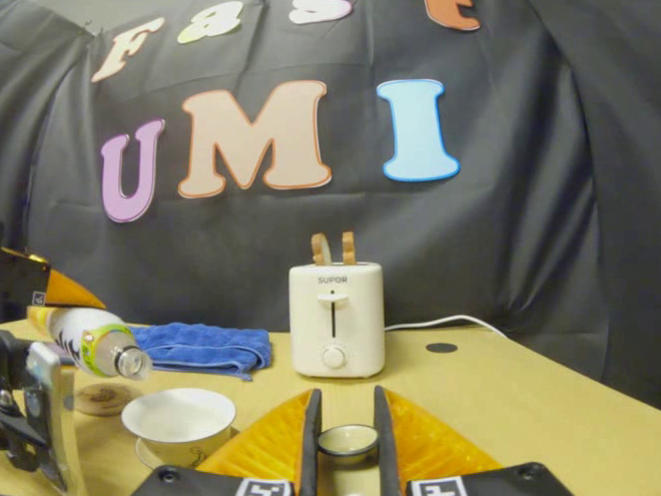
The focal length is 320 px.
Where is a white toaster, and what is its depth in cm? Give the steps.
Position in the image: (336, 319)
Opposite edges: (290, 320), (383, 320)
Size in pixels = 383 - 290 = 93 px
Real size ≈ 13.0 cm
Depth = focal length × real size / size in pixels = 320 × 13.0 / 93 = 44.7 cm
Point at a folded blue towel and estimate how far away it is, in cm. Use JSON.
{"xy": [204, 347], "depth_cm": 47.5}
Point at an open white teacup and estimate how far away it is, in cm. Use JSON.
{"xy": [180, 416], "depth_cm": 20.1}
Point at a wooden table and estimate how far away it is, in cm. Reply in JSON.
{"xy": [560, 426], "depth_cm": 23.3}
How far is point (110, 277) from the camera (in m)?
0.778
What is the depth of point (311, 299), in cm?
43.0
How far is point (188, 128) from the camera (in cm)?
73.0
